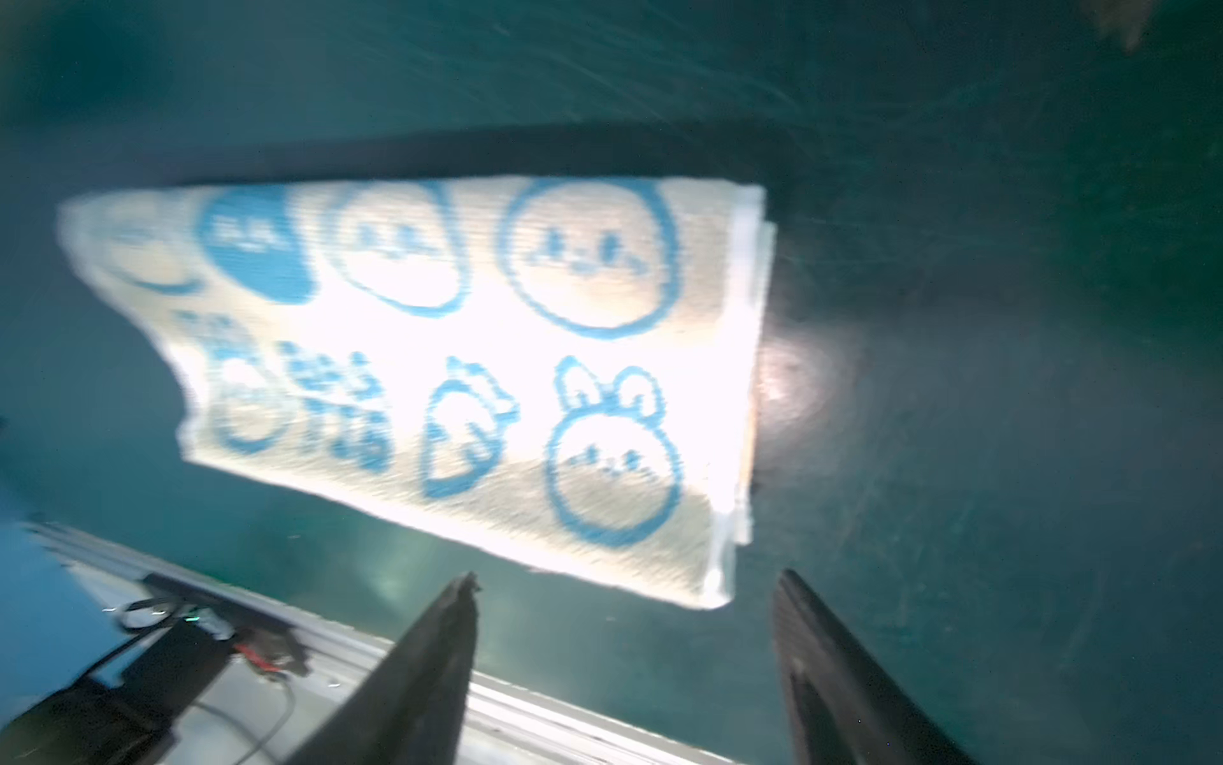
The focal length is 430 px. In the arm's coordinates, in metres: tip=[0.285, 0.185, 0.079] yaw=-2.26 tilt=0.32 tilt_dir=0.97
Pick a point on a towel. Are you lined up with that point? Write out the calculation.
Towel: pixel (469, 357)
Going straight down, the gripper lands at: (661, 444)
Error right in the image ~ -0.068 m
Error up in the image ~ 0.021 m
Image right, in the arm's axes = (cos(yaw), sin(yaw)) = (cos(-2.26), sin(-2.26)) = (-0.636, -0.772)
Image up, in the arm's axes = (-sin(yaw), cos(yaw)) = (0.772, -0.636)
Move = error right * image right + error up * image up = -0.068 * (-0.636, -0.772) + 0.021 * (0.772, -0.636) = (0.059, 0.039) m
Target = tip + move = (0.285, 0.185) + (0.059, 0.039) = (0.344, 0.224) m
Distance to move = sqrt(0.059**2 + 0.039**2) = 0.071 m
Lined up (within 0.02 m)? 0.071 >= 0.02, so no
